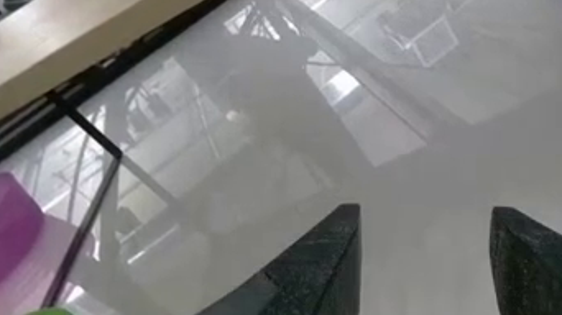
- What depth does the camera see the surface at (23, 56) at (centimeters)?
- 27.1 cm
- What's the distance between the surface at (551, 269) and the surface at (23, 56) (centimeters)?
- 26.2 cm
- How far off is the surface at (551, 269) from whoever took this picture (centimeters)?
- 6.9 cm
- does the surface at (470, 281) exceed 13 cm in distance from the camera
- yes
